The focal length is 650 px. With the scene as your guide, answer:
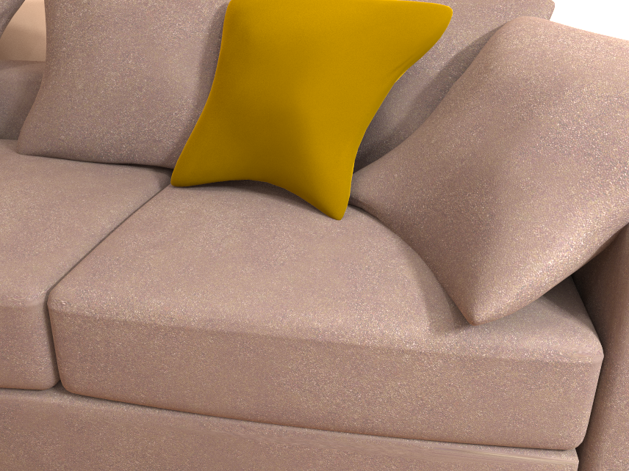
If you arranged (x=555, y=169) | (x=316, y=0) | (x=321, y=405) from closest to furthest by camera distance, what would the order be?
(x=555, y=169)
(x=321, y=405)
(x=316, y=0)

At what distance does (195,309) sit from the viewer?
1.19 metres

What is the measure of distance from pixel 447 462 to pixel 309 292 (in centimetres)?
41

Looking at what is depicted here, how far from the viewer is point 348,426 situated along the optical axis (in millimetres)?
1226

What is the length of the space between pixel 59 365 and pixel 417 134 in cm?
91

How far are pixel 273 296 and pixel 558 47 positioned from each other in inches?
30.1

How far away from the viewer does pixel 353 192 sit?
1520mm

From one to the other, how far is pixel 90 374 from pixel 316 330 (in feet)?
1.53

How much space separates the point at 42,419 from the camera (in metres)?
1.35

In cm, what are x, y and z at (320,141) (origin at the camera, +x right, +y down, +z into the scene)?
(1, -21, 147)

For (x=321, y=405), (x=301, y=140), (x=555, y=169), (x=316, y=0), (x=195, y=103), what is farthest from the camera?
(x=195, y=103)

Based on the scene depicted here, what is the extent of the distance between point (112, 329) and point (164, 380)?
0.14 meters

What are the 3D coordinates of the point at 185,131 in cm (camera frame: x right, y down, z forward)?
(-35, -29, 179)

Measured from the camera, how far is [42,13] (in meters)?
2.49

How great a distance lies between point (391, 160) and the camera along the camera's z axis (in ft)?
4.90

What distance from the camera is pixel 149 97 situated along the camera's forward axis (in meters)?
1.78

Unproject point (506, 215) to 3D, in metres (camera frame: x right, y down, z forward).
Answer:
(0.33, -0.03, 1.12)

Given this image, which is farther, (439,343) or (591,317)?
(591,317)

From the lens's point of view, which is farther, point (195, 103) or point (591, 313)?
point (195, 103)

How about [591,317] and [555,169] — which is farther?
[591,317]

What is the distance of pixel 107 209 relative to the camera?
5.19 feet

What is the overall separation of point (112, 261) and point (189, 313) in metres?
0.25

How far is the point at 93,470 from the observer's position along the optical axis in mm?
1383
